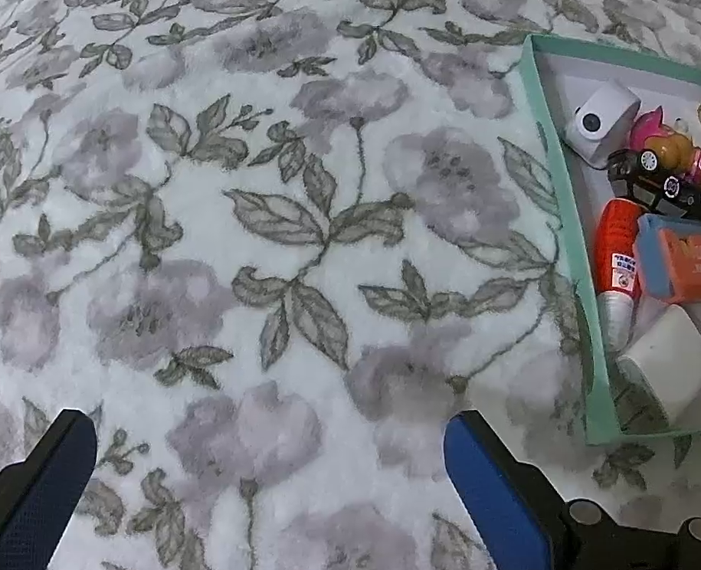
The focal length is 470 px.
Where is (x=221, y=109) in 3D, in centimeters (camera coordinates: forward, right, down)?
(26.3, -7.5, -10.7)

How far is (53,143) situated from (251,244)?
0.169 m

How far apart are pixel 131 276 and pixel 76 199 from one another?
0.071 meters

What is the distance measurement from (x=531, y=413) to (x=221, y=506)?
0.139 m

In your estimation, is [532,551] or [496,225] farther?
[496,225]

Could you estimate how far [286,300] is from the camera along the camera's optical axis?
21.4 cm

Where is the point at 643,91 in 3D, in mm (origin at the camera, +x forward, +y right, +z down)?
(264, 212, -132)

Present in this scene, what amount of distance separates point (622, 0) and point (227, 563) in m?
0.497

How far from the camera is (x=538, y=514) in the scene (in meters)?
0.075

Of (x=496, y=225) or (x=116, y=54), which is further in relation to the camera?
(x=116, y=54)

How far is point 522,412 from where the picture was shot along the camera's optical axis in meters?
0.193

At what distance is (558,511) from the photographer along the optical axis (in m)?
0.075

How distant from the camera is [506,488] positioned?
8.4cm

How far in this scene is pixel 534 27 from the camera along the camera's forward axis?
11.38 inches

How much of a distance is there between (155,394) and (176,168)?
12.7 cm

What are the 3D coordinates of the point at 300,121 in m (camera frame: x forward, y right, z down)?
(0.257, -0.026, -0.094)

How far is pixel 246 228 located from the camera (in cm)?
23.0

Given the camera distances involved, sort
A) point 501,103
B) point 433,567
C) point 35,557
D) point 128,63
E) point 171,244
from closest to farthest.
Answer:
point 35,557 < point 433,567 < point 171,244 < point 501,103 < point 128,63

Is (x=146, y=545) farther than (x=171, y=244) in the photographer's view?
No

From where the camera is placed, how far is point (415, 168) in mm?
242

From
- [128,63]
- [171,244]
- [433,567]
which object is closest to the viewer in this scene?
[433,567]

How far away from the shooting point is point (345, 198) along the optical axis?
9.29 inches

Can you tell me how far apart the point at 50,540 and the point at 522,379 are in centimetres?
18.7
